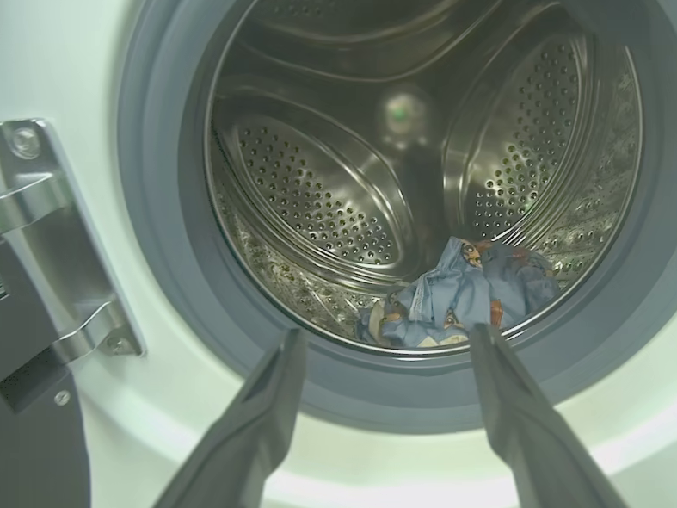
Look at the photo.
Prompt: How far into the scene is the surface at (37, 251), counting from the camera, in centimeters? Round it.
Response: 21

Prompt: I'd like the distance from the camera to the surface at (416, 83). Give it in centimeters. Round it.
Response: 48

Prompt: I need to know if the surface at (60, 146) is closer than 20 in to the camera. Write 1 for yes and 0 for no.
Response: 1

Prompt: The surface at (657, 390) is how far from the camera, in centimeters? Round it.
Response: 26

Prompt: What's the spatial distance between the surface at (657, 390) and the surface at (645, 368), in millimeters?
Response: 24

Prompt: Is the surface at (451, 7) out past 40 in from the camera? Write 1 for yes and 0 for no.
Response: 0

